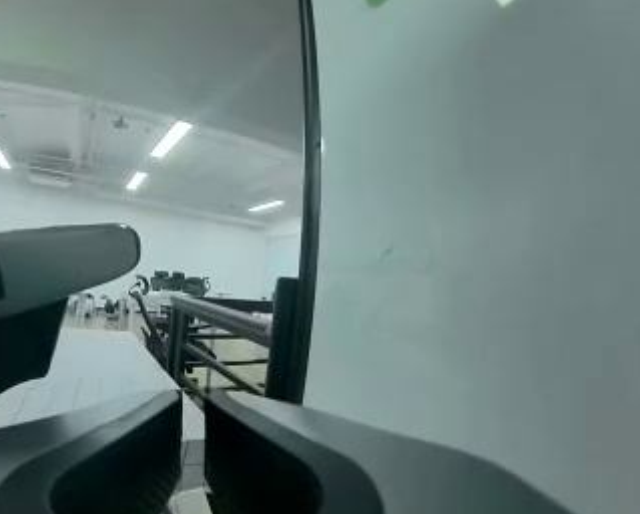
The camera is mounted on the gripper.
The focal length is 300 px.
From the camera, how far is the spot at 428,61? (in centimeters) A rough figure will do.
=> 18 cm
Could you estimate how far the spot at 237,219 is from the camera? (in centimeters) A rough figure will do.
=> 566 cm
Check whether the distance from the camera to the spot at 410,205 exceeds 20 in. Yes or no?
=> no
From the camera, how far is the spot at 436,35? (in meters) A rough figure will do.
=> 0.17 m
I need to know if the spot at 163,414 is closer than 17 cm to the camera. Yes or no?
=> yes
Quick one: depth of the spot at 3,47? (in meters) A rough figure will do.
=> 0.78 m
